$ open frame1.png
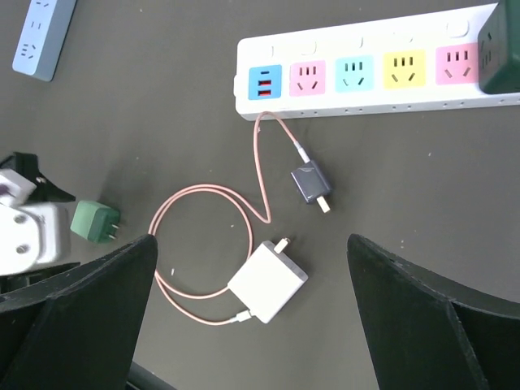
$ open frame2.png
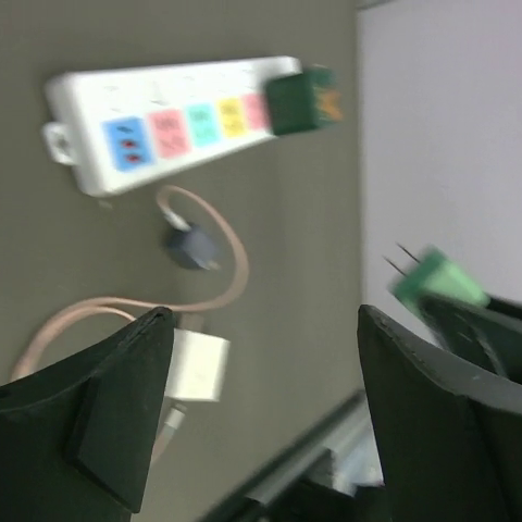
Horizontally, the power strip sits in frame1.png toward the right.
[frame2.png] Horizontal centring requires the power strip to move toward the right.
